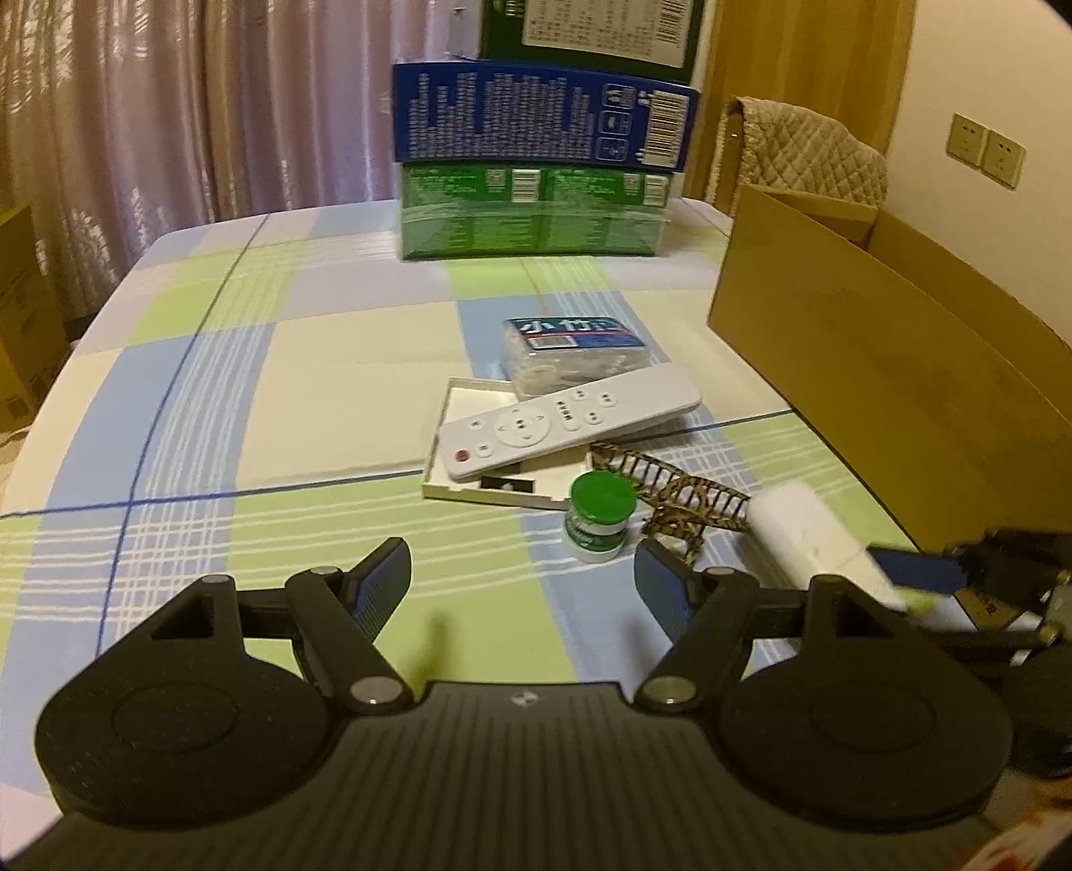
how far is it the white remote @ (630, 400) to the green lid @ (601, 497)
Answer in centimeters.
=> Approx. 7.4 cm.
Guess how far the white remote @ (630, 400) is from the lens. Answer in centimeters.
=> Approx. 27.0 cm.
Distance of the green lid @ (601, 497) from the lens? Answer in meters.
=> Approx. 0.216 m.
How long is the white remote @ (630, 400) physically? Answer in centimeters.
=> Approx. 14.7 cm.
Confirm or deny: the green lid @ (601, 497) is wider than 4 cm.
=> No.
